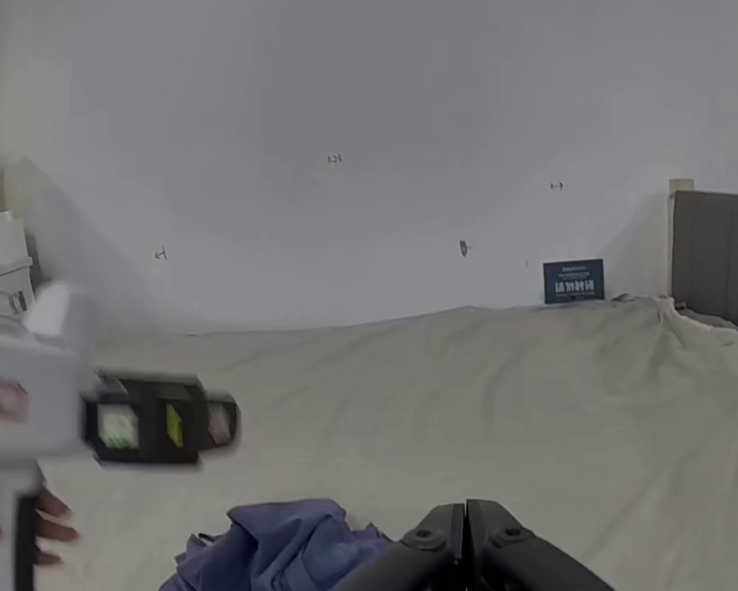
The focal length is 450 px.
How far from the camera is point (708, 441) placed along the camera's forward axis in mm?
427

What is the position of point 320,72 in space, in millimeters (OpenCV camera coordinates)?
(-160, -627, 1184)

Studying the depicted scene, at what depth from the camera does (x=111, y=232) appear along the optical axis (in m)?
1.447

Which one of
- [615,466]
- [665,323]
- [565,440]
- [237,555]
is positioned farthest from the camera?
[665,323]

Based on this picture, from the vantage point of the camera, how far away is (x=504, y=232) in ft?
3.886

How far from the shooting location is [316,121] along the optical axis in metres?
1.220

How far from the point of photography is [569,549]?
1.181ft

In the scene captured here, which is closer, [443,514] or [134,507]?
[443,514]

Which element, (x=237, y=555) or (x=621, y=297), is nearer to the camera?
(x=237, y=555)

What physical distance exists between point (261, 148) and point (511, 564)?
1336 mm

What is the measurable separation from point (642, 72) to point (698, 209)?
1.510 ft

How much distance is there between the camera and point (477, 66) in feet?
3.590

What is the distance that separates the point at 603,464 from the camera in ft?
1.522

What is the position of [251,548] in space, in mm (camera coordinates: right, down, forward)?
(-116, 222, 360)

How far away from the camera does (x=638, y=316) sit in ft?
2.975

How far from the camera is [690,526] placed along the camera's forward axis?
12.85 inches

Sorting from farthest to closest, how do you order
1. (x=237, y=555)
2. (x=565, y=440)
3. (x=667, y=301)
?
(x=667, y=301) → (x=565, y=440) → (x=237, y=555)

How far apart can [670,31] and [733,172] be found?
0.467m

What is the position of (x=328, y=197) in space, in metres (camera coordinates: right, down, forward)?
(-0.120, -0.276, 1.263)

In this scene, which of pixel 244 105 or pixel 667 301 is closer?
pixel 667 301

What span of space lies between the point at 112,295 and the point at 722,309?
184.5cm

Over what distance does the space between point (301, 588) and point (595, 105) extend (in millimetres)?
1249

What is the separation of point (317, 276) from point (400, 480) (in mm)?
862
